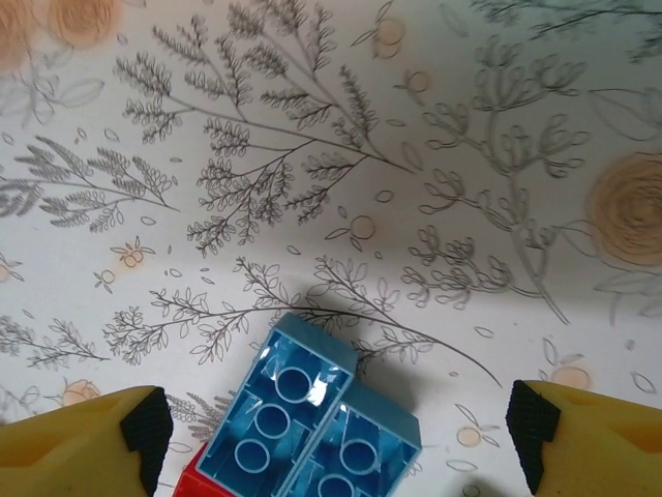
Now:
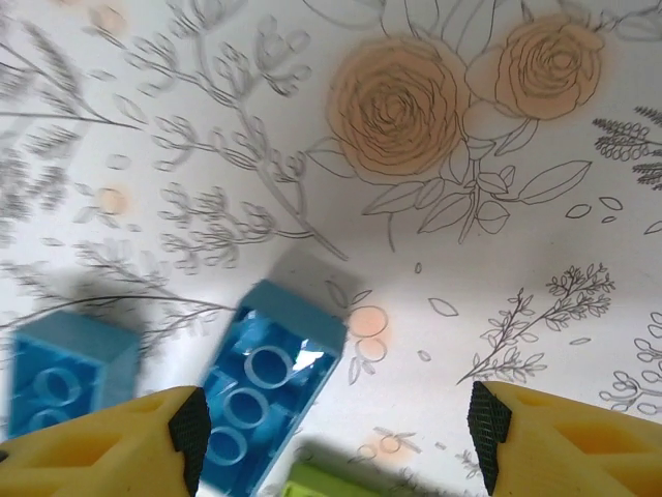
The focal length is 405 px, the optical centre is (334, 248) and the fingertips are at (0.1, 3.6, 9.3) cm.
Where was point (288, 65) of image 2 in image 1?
[564, 154]
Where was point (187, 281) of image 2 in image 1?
[413, 312]
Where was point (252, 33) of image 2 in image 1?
[542, 122]
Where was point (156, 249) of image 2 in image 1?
[394, 278]
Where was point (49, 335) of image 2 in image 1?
[298, 337]
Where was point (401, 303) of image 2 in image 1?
[606, 372]
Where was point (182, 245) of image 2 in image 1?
[420, 280]
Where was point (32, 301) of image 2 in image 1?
[256, 298]
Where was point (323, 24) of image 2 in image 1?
[605, 129]
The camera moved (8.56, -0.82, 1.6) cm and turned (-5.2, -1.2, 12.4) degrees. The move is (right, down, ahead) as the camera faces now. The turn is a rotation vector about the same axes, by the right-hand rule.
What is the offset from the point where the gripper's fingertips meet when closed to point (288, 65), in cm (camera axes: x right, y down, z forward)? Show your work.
In image 1: (564, 154)
Lens distortion: small
Without the rotation = (564, 154) rotated by (5.2, 1.2, -12.4) degrees = (552, 62)
Parallax in x = 552 - 288 = 264 px
Pixels from centre = 552 - 334 = 218 px
Depth = (focal length · move right - pixels from centre · move ahead) / parallax = (405 · 8.56 - 218 · 1.6) / 264 = (3466.8 - 348.8) / 264 = 3118 / 264 = 11.8 cm
Right of the camera = (x - centre x) · depth / focal length = (288 - 334) · 11.8 / 405 = -1.3 cm
Down from the camera = (y - centre y) · depth / focal length = (65 - 248) · 11.8 / 405 = -5.3 cm
Offset = (right, down, depth) - fingertips = (-1.3, -5.3, 11.8) - (0.1, 3.6, 9.3) = (-1.4, -8.9, 2.5) cm
If I closed now, would that point be between the fingertips? no
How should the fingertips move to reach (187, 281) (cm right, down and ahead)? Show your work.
In image 1: (413, 312)
Lens distortion: small
Without the rotation = (413, 312) rotated by (5.2, 1.2, -12.4) degrees = (429, 256)
Parallax in x = 429 - 187 = 242 px
Pixels from centre = 429 - 334 = 95 px
Depth = (focal length · move right - pixels from centre · move ahead) / parallax = (405 · 8.56 - 95 · 1.6) / 242 = (3466.8 - 152) / 242 = 3314.8 / 242 = 13.7 cm
Right of the camera = (x - centre x) · depth / focal length = (187 - 334) · 13.7 / 405 = -5.0 cm
Down from the camera = (y - centre y) · depth / focal length = (281 - 248) · 13.7 / 405 = 1.1 cm
Offset = (right, down, depth) - fingertips = (-5.0, 1.1, 13.7) - (0.1, 3.6, 9.3) = (-5.1, -2.5, 4.4) cm
If I closed now, would that point be between the fingertips? no
